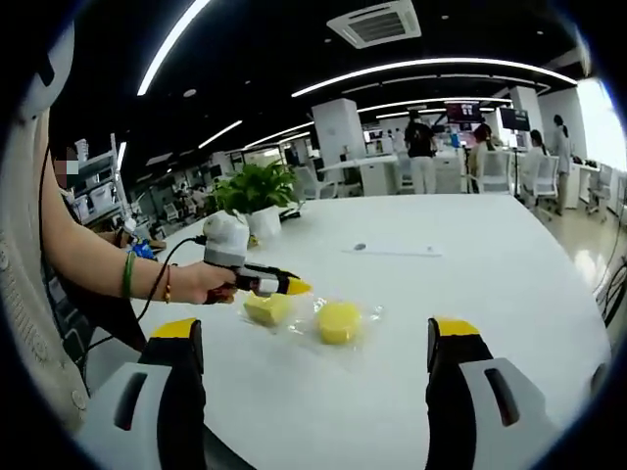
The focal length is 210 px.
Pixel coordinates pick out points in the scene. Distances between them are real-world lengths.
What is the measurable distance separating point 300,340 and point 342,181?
4.68 meters

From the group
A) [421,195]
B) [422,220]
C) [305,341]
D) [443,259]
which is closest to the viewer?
[305,341]

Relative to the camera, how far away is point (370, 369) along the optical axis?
25.2 cm

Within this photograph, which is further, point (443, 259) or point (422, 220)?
point (422, 220)

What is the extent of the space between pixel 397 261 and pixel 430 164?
8.132 feet

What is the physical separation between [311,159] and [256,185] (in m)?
5.16

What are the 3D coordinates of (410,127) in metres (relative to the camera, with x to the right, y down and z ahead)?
(1.285, -1.385, 2.305)

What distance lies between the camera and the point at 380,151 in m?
5.31

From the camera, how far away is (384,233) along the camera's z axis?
0.68 m

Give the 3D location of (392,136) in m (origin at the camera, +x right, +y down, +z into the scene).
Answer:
(2.311, -2.827, 5.410)

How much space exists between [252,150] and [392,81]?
14.174 ft

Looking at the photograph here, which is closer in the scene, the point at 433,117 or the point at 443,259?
the point at 443,259

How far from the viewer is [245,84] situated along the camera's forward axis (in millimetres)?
2899

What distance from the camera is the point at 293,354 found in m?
0.31

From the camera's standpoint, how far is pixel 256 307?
397 millimetres

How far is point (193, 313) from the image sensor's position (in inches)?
18.20

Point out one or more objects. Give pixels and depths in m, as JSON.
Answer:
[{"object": "potted plant", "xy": [258, 195], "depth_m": 0.775}, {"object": "squarer yellow block", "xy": [265, 308], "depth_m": 0.384}]

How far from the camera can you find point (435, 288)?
371mm
